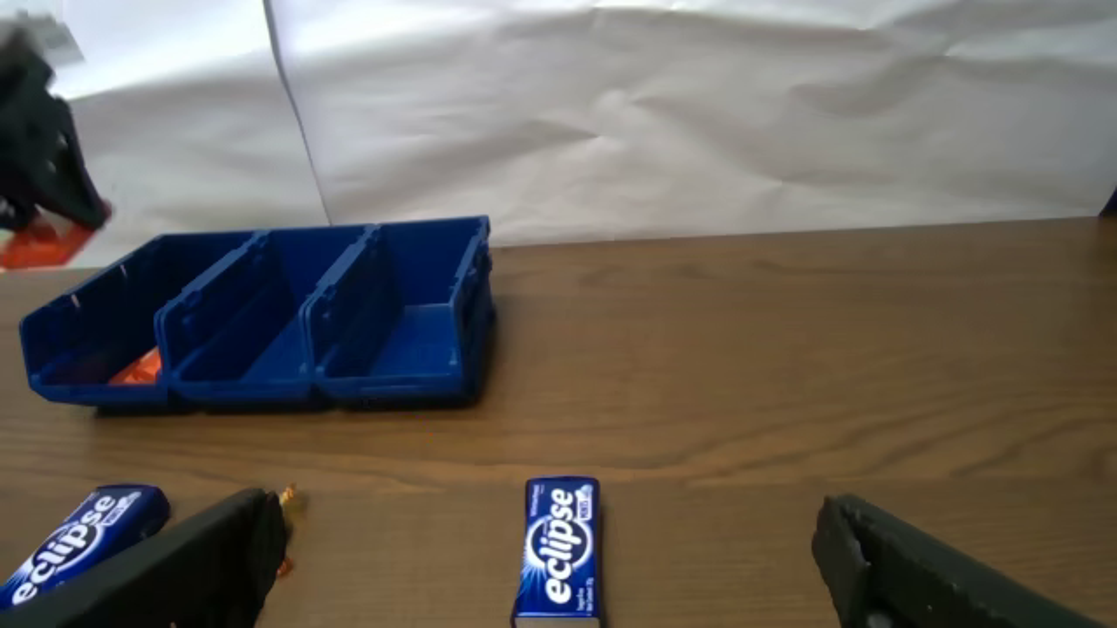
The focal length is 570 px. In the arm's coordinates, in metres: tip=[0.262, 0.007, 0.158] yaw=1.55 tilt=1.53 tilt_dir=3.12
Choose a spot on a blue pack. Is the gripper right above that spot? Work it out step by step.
Blue pack: at (561, 574)
Spot straight below the gripper: below the picture
Error right in the picture ≈ -0.011 m
Error up in the picture ≈ 0.083 m
Picture right, in the arm's axes = (cos(yaw), sin(yaw)) = (cos(1.55), sin(1.55)) = (0.021, 1.000)
Picture up, in the arm's axes = (-sin(yaw), cos(yaw)) = (-1.000, 0.021)
Move = error right * picture right + error up * picture up = -0.011 * (0.021, 1.000) + 0.083 * (-1.000, 0.021) = (-0.083, -0.009) m
New position = tip + move = (0.262, 0.007) + (-0.083, -0.009) = (0.179, -0.002) m
Length of the move = sqrt((-0.083)^2 + (-0.009)^2) = 0.083 m
Lined up (within 0.02 m)? 0.083 >= 0.02, so no
